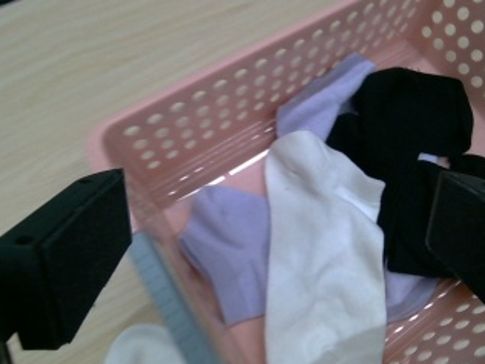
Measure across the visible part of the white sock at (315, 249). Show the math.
True size ≈ 7.5 cm
Edge pixels: (270, 249), (382, 249)
Apparent size = 382 - 270 = 112 px
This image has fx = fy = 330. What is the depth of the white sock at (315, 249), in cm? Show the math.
Depth = focal length × true size / apparent size = 330 × 7.5 / 112 = 22.1 cm
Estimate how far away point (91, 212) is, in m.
0.076
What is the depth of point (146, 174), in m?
0.240
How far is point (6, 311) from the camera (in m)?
0.062
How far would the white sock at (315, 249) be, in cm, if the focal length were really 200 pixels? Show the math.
Depth = focal length × true size / apparent size = 200 × 7.5 / 112 = 13.4 cm
